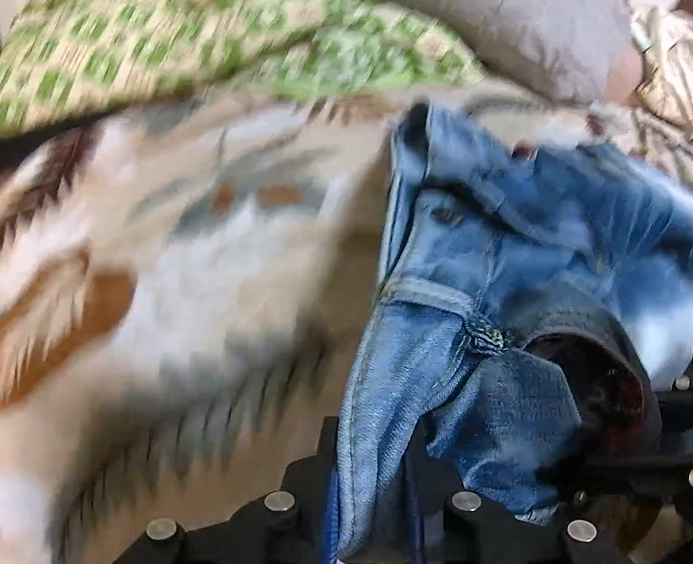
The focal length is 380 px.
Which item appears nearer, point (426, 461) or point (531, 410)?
point (426, 461)

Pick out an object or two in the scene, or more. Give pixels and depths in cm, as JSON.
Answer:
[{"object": "blue jeans", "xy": [542, 252], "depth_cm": 18.0}, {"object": "patterned blanket", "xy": [132, 252], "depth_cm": 23.2}]

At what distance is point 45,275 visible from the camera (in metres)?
0.208

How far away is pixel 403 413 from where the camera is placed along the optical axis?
99 millimetres

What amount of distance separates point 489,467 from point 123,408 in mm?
174

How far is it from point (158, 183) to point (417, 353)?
0.879 feet

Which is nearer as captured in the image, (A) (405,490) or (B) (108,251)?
(A) (405,490)

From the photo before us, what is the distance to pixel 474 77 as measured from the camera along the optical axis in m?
0.479

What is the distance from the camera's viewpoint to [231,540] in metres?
0.058

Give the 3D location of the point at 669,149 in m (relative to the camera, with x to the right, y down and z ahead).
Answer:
(0.620, -0.289, 0.513)

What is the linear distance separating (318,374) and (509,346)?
103mm

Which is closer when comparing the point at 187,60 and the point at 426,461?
the point at 426,461

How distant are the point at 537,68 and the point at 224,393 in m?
0.585

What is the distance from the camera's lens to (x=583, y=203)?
0.215 m

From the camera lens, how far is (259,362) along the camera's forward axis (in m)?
0.192

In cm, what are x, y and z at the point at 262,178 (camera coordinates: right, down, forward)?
(-6.6, -8.3, 28.9)

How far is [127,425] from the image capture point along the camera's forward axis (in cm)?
16.1

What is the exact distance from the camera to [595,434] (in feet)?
0.368
